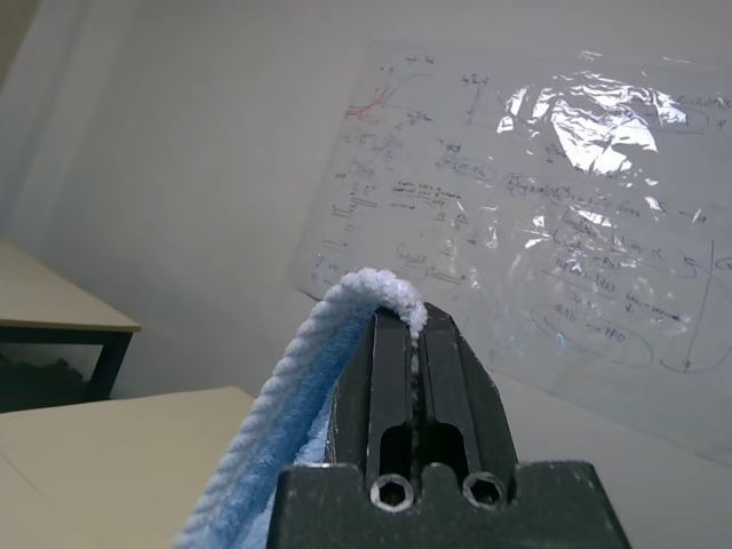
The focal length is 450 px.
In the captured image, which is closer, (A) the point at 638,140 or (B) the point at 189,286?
(A) the point at 638,140

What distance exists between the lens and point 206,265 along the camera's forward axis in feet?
4.979

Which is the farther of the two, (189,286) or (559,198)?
(189,286)

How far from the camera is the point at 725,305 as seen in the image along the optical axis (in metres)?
0.923

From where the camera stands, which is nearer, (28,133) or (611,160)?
(611,160)

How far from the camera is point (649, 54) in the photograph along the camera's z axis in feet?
3.438

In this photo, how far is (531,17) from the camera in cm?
117.2

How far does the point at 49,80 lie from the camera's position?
1.888 meters

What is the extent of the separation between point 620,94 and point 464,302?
0.620 meters

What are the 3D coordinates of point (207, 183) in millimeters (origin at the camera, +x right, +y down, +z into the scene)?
(-527, -319, 1556)

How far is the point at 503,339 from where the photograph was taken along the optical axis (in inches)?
42.97

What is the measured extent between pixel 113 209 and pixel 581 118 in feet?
5.373

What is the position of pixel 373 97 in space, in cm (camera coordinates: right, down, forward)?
(4.1, -52.9, 133.5)

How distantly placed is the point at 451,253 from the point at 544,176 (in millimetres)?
296

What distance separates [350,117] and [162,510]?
112.0 cm

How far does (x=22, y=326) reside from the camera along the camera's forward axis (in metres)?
1.129

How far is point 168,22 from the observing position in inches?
68.60

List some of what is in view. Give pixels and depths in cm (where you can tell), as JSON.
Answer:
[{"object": "whiteboard", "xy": [539, 195], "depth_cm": 110.5}, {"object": "towel", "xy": [300, 394]}]
